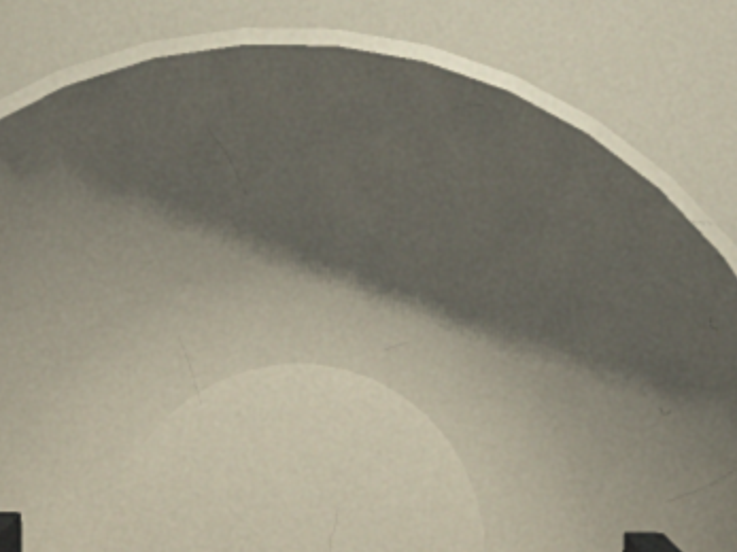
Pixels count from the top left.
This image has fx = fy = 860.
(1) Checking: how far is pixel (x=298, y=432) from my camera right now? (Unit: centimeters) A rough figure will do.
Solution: 18cm.
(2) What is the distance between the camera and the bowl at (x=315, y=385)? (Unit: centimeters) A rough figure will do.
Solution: Estimated at 18cm.
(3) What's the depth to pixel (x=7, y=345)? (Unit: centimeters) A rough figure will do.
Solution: I'd say 16cm.
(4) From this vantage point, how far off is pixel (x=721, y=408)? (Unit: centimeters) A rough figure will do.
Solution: Roughly 15cm.
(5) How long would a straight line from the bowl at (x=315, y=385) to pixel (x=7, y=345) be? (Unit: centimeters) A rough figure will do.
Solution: Straight line: 6cm.
